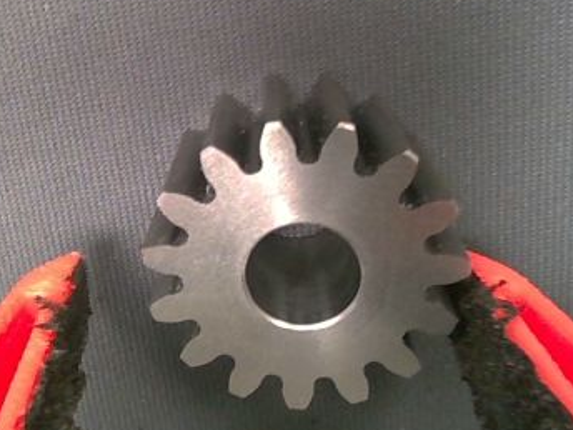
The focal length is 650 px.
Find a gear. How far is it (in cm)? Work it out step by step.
Pixel: (307, 267)
Endpoints: (193, 135), (403, 376)
Size in pixels = √((403 − 193)² + (376 − 135)²) = 320 px
Real size ≈ 4.5 cm
Distance = focal length × real size / size in pixels = 650 × 4.5 / 320 = 9.1 cm
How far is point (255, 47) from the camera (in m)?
0.099
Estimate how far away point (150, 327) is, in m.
0.116
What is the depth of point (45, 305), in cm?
8.1
